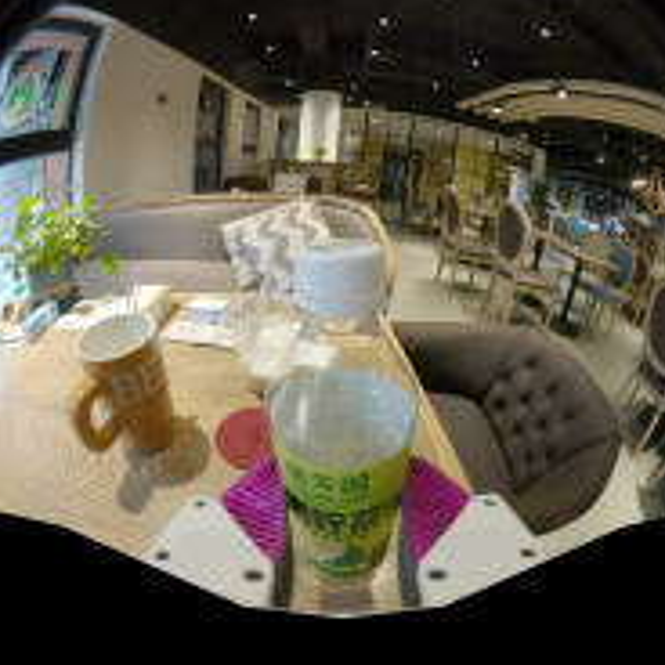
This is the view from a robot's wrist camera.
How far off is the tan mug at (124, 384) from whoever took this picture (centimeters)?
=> 22.3 cm.
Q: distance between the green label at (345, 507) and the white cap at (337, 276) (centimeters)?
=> 7.8 cm.
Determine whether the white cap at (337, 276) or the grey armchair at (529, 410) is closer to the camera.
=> The white cap.
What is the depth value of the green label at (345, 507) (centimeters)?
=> 9.8 cm.
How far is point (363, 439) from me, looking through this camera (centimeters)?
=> 8.8 cm.
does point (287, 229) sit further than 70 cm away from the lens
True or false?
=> True.
